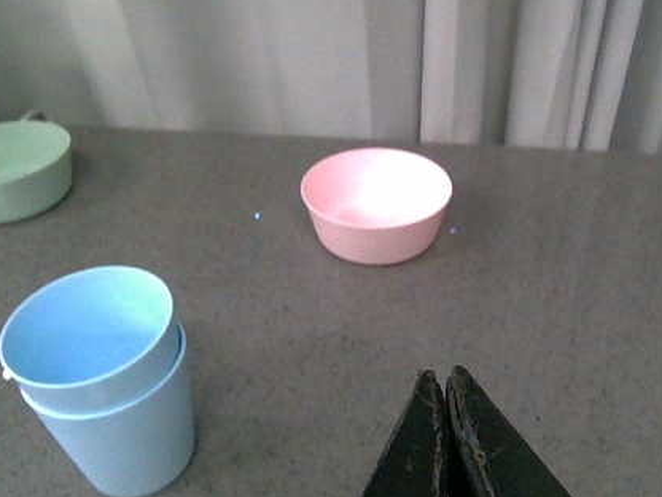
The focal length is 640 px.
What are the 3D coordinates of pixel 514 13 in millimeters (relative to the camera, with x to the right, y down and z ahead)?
(177, -227, 594)

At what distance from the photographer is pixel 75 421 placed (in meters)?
0.292

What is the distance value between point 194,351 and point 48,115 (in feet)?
1.486

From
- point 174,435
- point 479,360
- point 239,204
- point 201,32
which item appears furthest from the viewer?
point 201,32

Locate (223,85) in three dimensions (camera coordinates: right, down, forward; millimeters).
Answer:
(-114, -176, 693)

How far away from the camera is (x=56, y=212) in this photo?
59.0 cm

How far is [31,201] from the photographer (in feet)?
1.896

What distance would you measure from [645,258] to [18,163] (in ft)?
1.919

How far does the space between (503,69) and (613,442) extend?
407 millimetres

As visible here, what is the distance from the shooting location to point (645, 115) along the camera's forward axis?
63.1 cm

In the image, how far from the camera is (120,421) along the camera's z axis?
11.74 inches

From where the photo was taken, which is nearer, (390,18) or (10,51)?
(390,18)

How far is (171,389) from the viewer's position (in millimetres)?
313

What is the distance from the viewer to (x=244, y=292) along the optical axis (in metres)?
0.484

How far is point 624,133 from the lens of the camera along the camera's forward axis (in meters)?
0.647

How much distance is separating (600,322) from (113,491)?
32.6 cm

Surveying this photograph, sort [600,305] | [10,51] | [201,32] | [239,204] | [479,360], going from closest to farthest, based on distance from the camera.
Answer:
1. [479,360]
2. [600,305]
3. [239,204]
4. [201,32]
5. [10,51]

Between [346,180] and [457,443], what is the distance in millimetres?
487

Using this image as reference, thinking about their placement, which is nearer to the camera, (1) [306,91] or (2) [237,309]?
(2) [237,309]

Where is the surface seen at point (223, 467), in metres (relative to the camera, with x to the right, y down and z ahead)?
(-0.059, 0.122, 0.359)

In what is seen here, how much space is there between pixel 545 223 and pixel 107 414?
0.389 metres

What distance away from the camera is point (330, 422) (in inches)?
14.93

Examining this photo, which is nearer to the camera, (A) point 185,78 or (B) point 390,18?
(B) point 390,18
